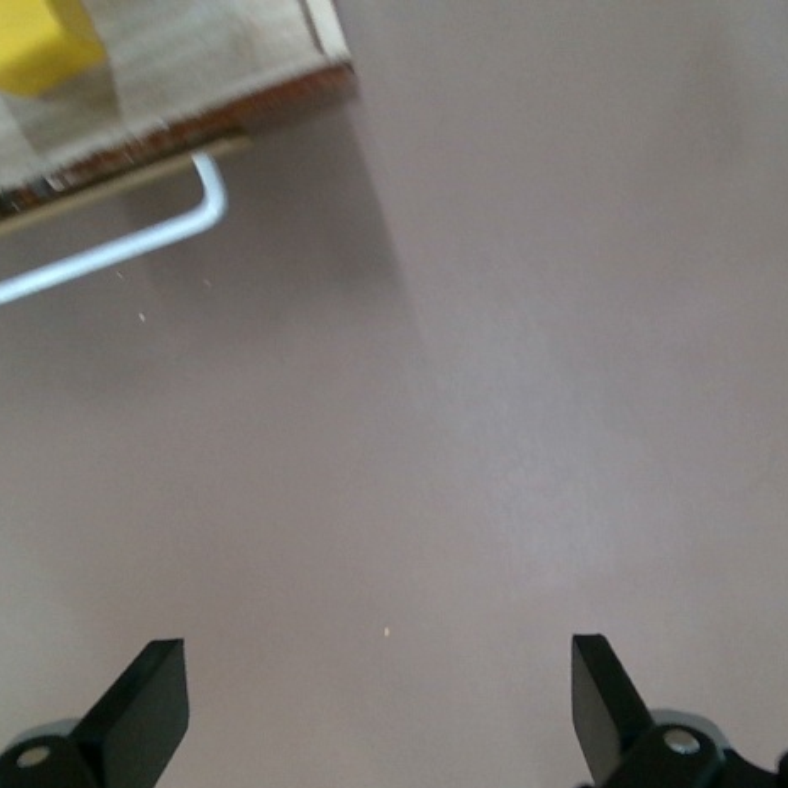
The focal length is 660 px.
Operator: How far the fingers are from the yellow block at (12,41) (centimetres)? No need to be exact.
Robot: 30
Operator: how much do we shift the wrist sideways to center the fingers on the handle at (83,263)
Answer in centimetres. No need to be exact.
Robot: 16 to the left
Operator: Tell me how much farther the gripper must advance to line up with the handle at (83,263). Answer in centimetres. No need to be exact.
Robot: 18
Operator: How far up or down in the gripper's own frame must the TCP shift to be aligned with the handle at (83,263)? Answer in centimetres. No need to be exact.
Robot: 11 up
